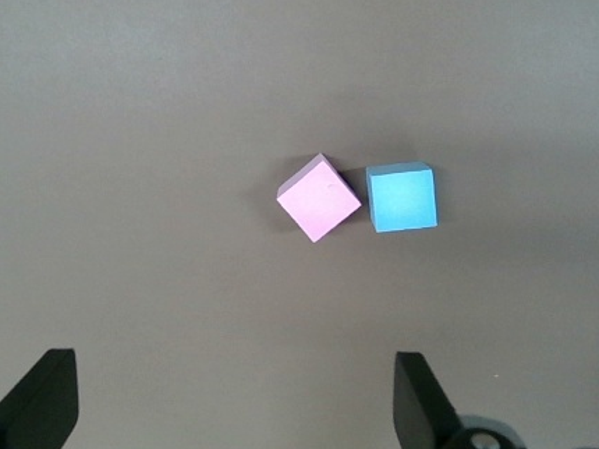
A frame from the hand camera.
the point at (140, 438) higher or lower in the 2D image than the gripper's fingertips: Lower.
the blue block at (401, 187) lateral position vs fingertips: 5.6in right.
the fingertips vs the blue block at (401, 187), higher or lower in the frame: Lower.
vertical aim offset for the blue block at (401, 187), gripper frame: 0.8in up.
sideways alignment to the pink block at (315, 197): 2.2in right.
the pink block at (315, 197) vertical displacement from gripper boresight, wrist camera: 0.4in up.
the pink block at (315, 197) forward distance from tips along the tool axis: 15.2in.
